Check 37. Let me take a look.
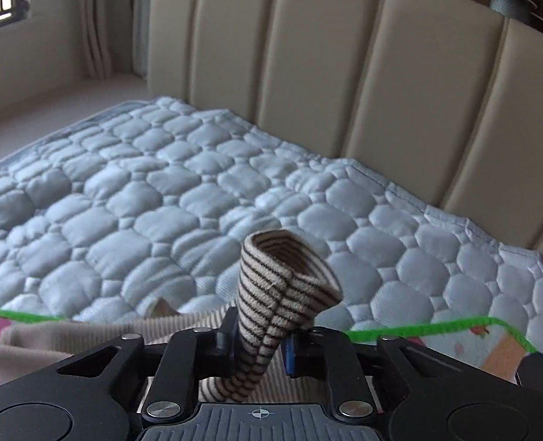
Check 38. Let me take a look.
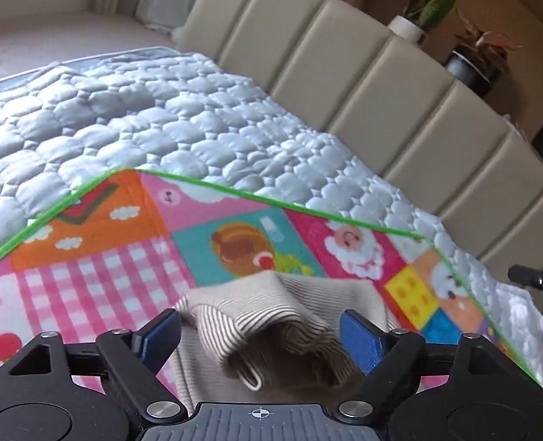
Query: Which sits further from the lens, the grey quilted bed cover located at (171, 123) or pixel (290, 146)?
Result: Pixel (290, 146).
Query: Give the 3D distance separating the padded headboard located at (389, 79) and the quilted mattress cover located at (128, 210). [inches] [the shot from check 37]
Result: 16 inches.
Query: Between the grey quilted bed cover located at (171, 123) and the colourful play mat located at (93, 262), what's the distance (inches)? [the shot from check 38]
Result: 13 inches.
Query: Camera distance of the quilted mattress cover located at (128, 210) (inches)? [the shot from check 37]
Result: 15 inches.
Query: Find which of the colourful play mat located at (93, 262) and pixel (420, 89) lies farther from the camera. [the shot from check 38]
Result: Pixel (420, 89).
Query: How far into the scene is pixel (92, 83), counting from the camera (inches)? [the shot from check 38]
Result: 20 inches.
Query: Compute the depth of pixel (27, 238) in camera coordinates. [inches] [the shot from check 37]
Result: 13 inches.
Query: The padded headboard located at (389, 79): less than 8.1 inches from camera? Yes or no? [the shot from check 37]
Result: No.
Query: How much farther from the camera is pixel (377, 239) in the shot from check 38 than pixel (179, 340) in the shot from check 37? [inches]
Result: 20 inches.
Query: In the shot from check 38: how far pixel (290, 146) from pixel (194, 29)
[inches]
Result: 20 inches.
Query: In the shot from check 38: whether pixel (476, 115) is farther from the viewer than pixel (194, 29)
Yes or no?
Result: No.
